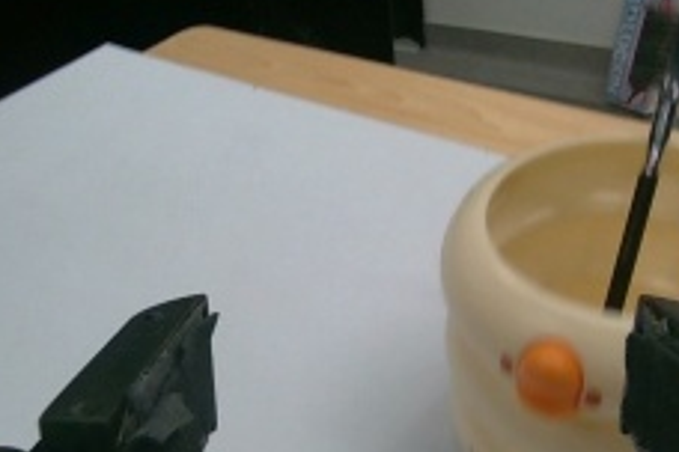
**Question:** Does the thin black stick @ 641,197 come after or before the image centre in a right-to-left scan?
**Answer:** before

**Question:** In a y-up frame laid over the photo, is the y component of the offset vector from the thin black stick @ 641,197 toward the orange knob @ 555,373 negative or positive?
**Answer:** negative

